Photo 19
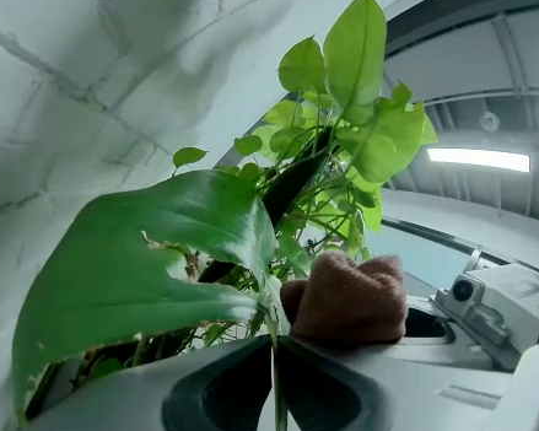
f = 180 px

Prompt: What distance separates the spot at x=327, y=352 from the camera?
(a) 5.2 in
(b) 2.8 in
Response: b

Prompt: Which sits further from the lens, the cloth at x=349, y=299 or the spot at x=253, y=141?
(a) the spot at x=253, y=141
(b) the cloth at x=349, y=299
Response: a

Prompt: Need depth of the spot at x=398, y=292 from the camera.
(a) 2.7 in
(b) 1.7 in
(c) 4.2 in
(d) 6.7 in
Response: a

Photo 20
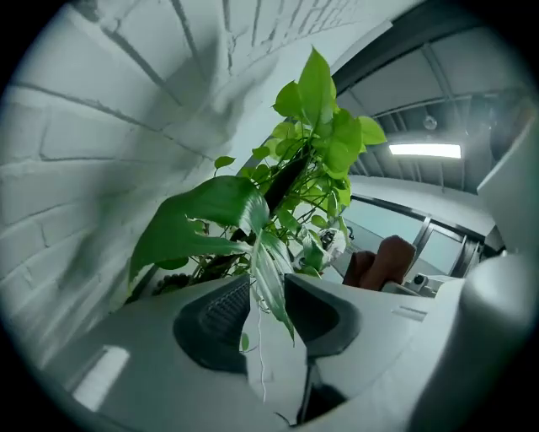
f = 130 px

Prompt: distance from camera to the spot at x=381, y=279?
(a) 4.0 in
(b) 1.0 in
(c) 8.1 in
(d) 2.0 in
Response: a

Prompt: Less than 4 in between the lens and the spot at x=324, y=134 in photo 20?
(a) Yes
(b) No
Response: b

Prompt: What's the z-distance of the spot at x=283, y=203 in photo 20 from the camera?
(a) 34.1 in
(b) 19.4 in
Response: b

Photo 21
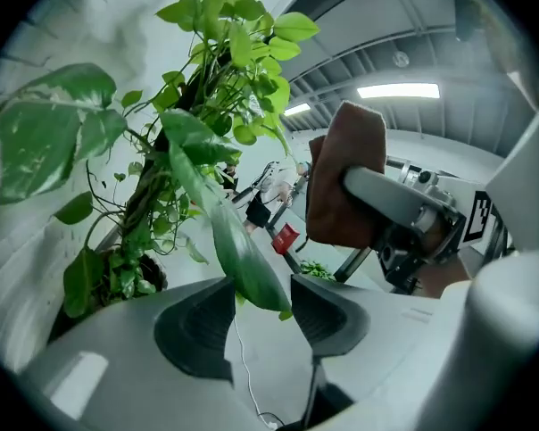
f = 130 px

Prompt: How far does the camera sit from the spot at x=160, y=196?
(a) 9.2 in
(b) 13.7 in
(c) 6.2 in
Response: b

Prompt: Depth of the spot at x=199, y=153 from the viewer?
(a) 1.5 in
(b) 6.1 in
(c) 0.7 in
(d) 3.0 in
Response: b

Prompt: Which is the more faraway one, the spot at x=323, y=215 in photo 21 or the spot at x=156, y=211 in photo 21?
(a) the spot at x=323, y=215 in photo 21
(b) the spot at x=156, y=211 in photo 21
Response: b

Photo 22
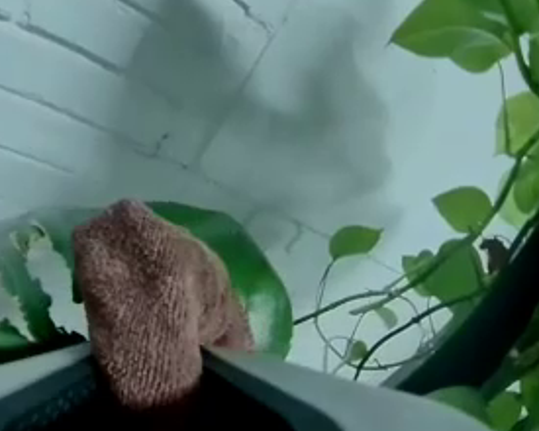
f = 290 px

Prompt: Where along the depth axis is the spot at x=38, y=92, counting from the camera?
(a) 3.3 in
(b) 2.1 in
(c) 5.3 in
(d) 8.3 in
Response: d

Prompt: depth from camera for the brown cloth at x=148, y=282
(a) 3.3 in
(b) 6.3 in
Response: a

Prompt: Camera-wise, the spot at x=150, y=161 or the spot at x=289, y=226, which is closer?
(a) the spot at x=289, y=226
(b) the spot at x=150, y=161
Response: b

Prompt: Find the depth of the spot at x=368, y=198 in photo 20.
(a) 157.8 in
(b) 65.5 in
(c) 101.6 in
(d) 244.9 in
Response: c

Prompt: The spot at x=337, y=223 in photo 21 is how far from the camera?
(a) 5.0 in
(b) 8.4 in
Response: a

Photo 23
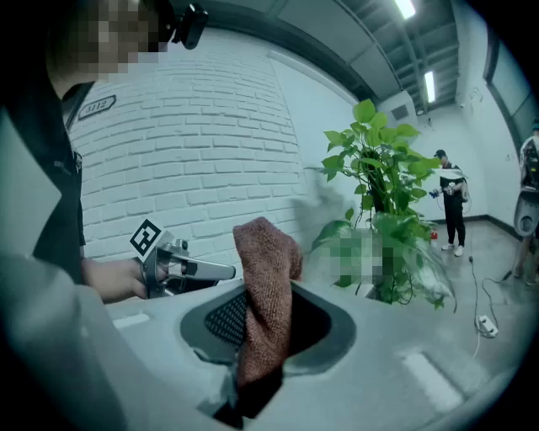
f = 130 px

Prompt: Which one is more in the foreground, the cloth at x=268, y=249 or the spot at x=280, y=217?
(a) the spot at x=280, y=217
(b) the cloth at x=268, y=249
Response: b

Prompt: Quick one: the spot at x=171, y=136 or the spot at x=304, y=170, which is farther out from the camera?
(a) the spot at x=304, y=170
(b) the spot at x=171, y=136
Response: a

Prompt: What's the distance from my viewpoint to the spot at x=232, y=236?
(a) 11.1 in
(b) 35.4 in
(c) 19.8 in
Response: c

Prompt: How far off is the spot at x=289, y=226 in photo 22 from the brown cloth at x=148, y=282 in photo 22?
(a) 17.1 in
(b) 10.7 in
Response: a

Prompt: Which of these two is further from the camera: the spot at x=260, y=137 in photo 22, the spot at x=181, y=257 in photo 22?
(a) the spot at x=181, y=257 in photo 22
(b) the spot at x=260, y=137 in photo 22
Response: b

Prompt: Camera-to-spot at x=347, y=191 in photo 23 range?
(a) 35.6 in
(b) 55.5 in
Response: a

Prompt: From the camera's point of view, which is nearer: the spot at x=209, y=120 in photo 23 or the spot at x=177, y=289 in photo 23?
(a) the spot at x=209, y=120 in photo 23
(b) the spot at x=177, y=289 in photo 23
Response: b

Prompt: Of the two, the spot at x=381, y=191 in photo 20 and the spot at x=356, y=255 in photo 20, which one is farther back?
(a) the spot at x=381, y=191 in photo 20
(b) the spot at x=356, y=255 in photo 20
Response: a

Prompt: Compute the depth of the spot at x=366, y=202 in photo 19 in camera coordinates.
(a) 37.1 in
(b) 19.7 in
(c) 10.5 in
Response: b

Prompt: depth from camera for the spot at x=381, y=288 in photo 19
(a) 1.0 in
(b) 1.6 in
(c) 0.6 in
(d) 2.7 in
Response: d

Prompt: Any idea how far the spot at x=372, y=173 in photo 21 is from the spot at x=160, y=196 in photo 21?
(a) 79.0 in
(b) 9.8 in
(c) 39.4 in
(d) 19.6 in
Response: d

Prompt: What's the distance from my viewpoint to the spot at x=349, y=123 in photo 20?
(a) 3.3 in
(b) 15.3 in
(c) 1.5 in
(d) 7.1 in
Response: d

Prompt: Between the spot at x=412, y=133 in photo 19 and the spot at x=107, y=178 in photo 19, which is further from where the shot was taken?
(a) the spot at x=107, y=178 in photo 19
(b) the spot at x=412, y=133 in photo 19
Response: a

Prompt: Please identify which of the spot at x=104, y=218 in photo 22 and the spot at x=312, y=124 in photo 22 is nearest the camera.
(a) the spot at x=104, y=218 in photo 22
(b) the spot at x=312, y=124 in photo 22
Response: a

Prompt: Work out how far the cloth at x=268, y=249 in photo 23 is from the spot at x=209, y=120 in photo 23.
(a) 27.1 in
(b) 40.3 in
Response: a

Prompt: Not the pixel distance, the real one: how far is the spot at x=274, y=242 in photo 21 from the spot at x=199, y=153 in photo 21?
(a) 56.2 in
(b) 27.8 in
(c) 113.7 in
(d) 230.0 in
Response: c

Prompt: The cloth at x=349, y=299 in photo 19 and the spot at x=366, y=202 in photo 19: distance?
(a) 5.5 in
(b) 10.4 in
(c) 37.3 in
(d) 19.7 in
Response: d

